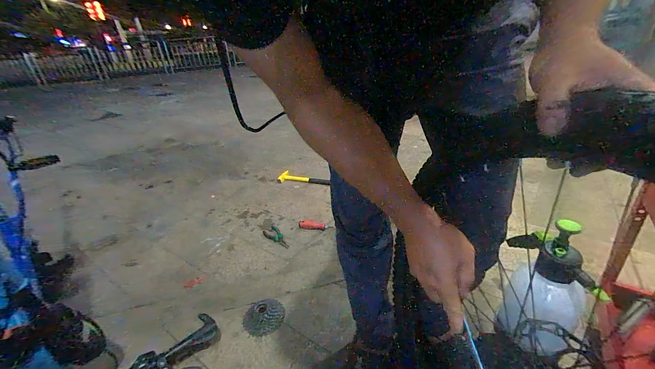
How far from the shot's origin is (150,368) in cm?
64.8

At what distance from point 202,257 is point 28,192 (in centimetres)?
83.7

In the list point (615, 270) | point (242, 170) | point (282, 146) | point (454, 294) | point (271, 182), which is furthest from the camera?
point (282, 146)

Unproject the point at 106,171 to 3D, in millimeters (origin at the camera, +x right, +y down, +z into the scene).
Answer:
(-1383, -83, 1757)

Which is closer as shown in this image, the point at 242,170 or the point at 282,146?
the point at 242,170

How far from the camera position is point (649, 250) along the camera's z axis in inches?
33.07

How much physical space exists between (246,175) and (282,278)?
90.3 centimetres

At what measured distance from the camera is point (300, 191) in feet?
4.676

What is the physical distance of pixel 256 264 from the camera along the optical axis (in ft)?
3.298

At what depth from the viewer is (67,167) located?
1.606 metres

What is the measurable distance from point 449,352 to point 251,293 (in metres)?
0.572

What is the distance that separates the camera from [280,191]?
144.1cm

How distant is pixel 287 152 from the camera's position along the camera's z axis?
1.870m

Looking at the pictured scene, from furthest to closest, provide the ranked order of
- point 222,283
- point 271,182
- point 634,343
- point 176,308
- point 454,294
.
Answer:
point 271,182
point 222,283
point 176,308
point 634,343
point 454,294

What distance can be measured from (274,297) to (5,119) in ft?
5.691

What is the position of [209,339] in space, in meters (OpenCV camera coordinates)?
(-0.310, 0.406, 0.737)

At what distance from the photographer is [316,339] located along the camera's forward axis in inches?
29.25

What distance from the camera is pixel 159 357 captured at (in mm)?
668

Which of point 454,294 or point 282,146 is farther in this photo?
point 282,146

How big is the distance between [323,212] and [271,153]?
0.831m

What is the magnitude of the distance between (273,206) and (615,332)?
3.823 feet

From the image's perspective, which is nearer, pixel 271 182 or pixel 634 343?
pixel 634 343

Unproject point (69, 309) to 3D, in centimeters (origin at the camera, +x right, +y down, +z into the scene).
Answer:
(-70.0, 33.9, 76.2)
